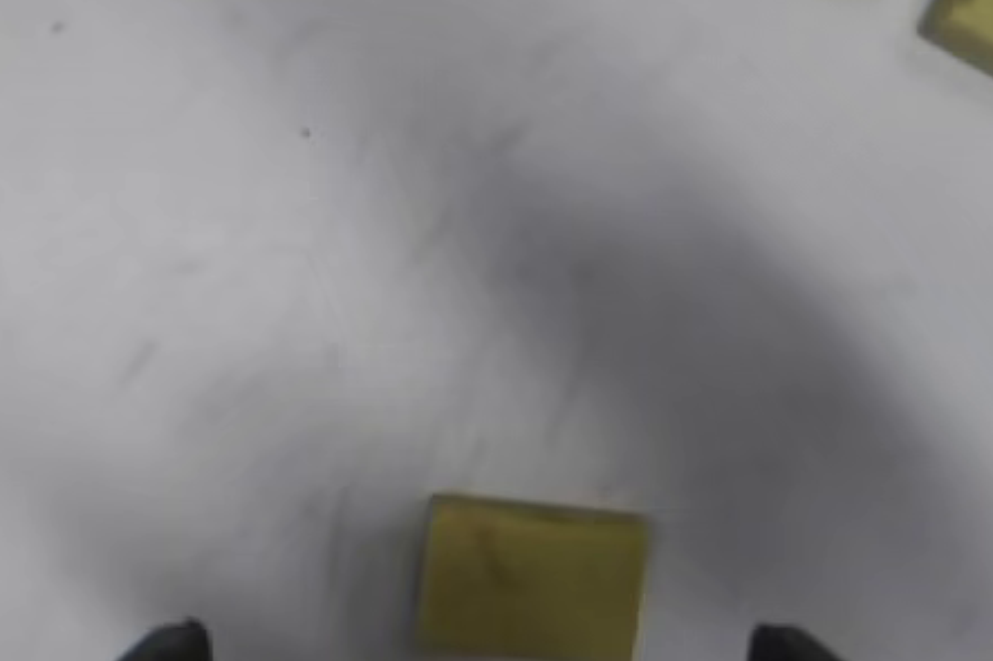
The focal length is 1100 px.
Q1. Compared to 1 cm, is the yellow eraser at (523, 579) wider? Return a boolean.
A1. true

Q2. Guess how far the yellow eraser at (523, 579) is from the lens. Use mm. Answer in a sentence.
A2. Measured from the camera, the yellow eraser at (523, 579) is 162 mm away.

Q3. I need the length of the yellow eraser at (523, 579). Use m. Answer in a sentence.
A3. Measured end to end, the yellow eraser at (523, 579) is approximately 0.03 m.

